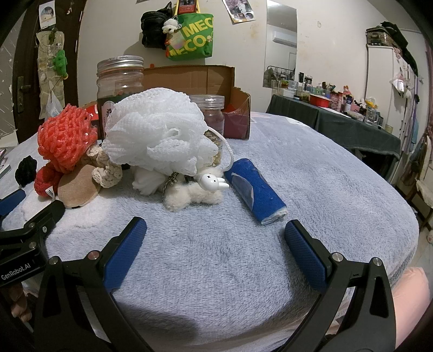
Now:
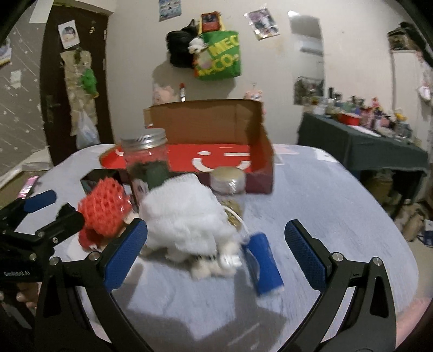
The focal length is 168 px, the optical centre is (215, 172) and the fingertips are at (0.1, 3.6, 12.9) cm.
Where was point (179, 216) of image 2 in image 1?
[155, 109]
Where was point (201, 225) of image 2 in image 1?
[180, 122]
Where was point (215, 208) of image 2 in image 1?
[196, 111]
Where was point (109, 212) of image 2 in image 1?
[71, 134]
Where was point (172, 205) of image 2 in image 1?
[147, 100]
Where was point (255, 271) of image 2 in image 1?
[247, 193]
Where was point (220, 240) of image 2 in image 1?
[200, 156]
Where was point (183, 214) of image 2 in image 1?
[160, 107]
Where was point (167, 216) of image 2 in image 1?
[141, 111]
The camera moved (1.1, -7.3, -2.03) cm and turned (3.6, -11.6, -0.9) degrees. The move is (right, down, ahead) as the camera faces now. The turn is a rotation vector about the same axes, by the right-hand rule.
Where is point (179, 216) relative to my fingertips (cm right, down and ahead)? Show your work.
In image 1: (155, 109)
Lens distortion: too large to triangulate
Estimated depth: about 13.4 cm
Right of the camera: about -3.0 cm
Down from the camera: about 3.6 cm
Offset = (right, down, depth) - fingertips = (-3.0, 3.6, 13.4) - (0.1, 3.6, 12.9) = (-3.1, 0.0, 0.5) cm
Between the fingers? maybe
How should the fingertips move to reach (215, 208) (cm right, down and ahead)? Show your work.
In image 1: (196, 111)
Lens distortion: small
With the camera's turn undone = (196, 111) rotated by (-3.6, 11.6, 0.9) degrees = (231, 123)
Parallax in y = 123 - 208 = -85 px
Pixels from centre = 123 - 172 = -49 px
Depth = (focal length * move down - pixels from centre * move ahead) / parallax = (168 * (-7.3) - (-49) * (-2.03)) / (-85) = (-1226.4 - 99.47) / (-85) = -1325.87 / (-85) = 15.6 cm
Right of the camera = (x - centre x) * depth / focal length = (215 - 215) * 15.6 / 168 = 0.0 cm
Down from the camera = (y - centre y) * depth / focal length = (208 - 172) * 15.6 / 168 = 3.3 cm
Offset = (right, down, depth) - fingertips = (0.0, 3.3, 15.6) - (0.1, 3.6, 12.9) = (-0.1, -0.3, 2.7) cm
Between the fingers? no
